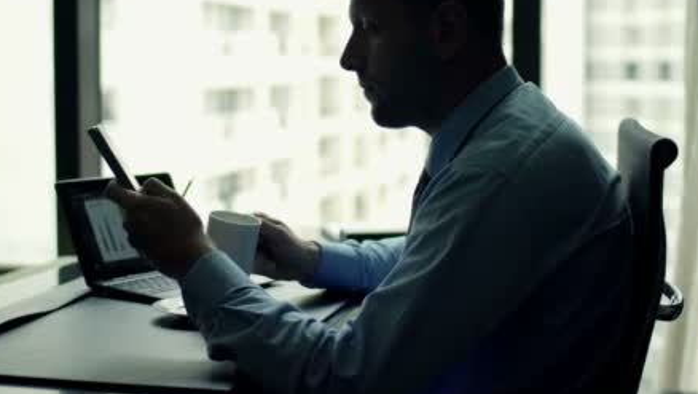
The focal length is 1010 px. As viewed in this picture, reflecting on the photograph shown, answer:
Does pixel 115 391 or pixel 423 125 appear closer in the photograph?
pixel 115 391

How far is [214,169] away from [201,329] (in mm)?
1854

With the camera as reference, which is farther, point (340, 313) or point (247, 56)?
point (247, 56)

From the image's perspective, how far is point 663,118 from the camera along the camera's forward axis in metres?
2.60

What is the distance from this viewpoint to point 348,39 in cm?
127

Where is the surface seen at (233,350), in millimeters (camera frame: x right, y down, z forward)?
(-116, 153, 1017)

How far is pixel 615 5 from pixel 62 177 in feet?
4.97

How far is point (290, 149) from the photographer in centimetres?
290

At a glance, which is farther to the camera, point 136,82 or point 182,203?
point 136,82

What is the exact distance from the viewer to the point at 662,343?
252 cm

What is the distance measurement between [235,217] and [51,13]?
1.62 m

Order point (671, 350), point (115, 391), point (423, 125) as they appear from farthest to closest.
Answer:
point (671, 350) > point (423, 125) > point (115, 391)

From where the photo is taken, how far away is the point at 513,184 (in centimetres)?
99

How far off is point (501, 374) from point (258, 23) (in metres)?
1.96

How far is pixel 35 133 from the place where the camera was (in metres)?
2.91

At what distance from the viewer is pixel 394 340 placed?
0.94 meters

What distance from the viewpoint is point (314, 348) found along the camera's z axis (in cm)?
99

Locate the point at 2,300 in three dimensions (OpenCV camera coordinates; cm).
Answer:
(-53, 16, 154)

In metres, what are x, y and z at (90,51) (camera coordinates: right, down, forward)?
(-0.69, -0.39, 2.70)

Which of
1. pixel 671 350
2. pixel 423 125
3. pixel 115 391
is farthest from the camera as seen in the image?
pixel 671 350

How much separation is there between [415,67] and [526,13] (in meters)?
1.31

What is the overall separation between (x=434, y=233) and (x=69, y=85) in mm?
1881

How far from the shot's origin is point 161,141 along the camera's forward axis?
9.52 feet
